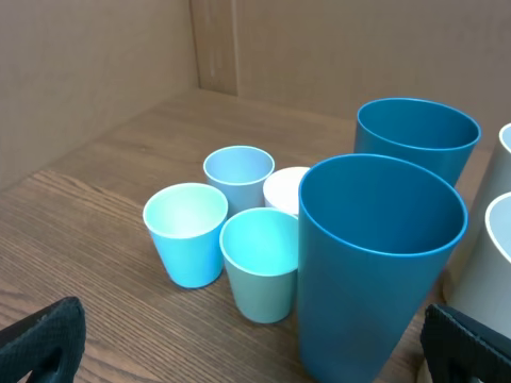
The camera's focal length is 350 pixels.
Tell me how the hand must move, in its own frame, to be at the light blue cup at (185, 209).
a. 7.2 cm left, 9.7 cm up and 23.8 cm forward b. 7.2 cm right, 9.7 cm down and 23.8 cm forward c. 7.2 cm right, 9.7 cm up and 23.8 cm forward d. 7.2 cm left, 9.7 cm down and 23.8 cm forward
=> d
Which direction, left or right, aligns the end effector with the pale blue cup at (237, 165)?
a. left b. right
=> a
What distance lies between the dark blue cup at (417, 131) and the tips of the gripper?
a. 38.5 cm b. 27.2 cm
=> b
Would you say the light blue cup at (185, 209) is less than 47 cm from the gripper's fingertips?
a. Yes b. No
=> a
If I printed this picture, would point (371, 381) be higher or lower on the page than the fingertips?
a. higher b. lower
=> b
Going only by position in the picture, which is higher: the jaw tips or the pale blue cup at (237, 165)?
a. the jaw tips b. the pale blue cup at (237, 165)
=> b
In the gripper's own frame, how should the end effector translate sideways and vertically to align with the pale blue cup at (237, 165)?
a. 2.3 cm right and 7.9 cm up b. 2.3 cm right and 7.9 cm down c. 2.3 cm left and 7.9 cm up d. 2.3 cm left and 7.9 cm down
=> d
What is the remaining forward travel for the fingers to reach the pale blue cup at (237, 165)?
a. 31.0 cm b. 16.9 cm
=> a
